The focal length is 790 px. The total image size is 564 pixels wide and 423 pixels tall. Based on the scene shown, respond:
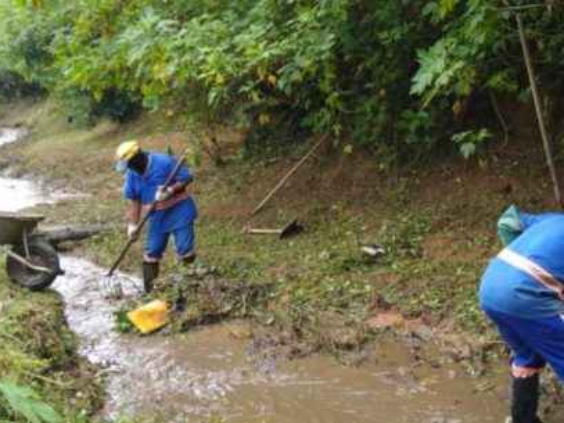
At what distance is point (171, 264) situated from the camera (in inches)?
362

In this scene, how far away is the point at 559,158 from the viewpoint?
793 cm

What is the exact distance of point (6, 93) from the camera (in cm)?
3829

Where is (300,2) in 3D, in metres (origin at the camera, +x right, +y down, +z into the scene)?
(0.18, -2.07, 7.83)

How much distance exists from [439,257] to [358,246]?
1099mm

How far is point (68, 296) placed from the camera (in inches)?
335

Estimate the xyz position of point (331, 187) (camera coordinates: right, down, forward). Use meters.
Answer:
(0.66, -0.31, 10.28)

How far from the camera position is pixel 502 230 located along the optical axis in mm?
4505

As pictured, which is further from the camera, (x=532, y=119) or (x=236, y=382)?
(x=532, y=119)

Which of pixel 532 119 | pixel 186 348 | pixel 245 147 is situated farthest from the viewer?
pixel 245 147

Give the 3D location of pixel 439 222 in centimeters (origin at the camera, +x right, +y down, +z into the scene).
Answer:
(167, 12, 824)

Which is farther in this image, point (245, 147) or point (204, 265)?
point (245, 147)

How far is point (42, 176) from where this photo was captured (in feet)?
62.0

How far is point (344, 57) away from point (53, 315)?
13.9ft

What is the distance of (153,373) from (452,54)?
3.43m

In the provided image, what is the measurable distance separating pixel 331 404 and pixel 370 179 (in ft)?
16.2

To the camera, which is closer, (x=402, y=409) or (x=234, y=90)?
(x=402, y=409)

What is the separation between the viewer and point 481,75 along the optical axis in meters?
7.72

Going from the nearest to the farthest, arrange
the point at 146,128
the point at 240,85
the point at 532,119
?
1. the point at 532,119
2. the point at 240,85
3. the point at 146,128

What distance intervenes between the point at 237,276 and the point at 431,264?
2.06 metres

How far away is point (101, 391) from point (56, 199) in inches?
413

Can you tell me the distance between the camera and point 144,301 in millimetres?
7709

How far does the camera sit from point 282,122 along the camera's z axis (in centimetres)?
1257
